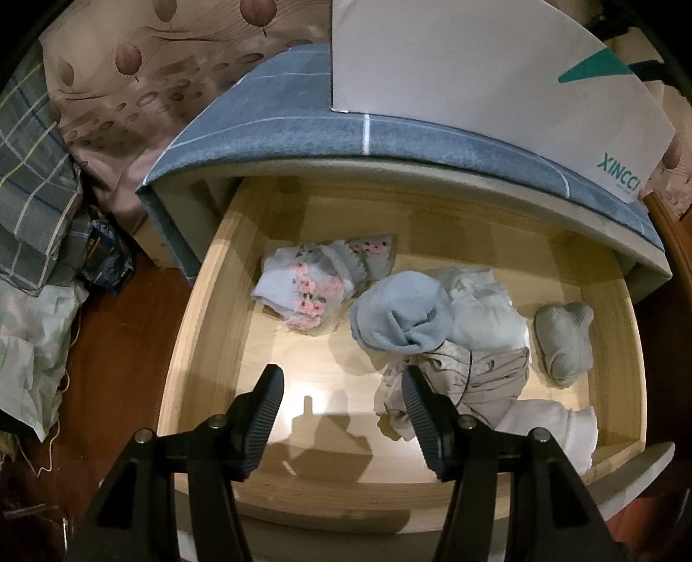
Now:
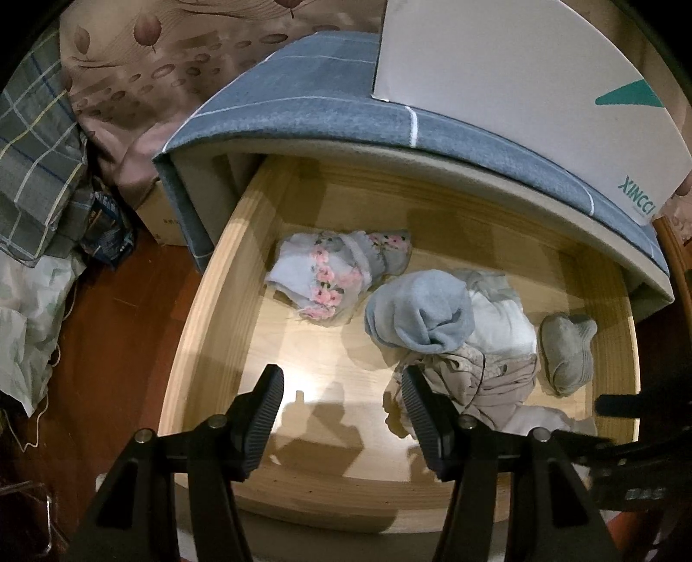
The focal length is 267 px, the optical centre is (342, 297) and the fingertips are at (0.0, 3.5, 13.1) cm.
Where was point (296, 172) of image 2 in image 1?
[277, 189]
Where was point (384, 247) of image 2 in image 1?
[366, 253]
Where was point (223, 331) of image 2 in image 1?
[212, 347]
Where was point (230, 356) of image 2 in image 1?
[222, 371]
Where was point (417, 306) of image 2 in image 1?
[389, 308]
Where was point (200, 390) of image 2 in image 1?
[193, 405]
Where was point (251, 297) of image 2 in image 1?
[239, 312]
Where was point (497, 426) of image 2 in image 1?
[491, 423]
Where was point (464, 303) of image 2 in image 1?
[440, 301]
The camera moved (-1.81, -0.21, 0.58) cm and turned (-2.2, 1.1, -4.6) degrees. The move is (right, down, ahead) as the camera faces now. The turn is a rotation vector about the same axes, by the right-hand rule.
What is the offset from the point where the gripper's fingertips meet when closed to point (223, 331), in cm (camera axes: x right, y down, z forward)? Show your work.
Same point in image 1: (212, 347)
Lens distortion: too large to triangulate
Estimated depth ≈ 16.1 cm
Right of the camera ≈ -7.7 cm
Down from the camera ≈ 2.2 cm
Offset = (right, down, depth) − fingertips = (-7.7, 2.2, 16.1) − (0.0, 3.5, 13.1) = (-7.7, -1.3, 3.0) cm
Would the fingertips close on that exact spot? no
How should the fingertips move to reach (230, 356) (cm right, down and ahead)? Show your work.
Same point in image 1: (222, 371)
Lens distortion: too large to triangulate
Estimated depth ≈ 17.7 cm
Right of the camera ≈ -8.0 cm
Down from the camera ≈ 4.3 cm
Offset = (right, down, depth) − fingertips = (-8.0, 4.3, 17.7) − (0.0, 3.5, 13.1) = (-8.0, 0.8, 4.6) cm
Would the fingertips close on that exact spot? no
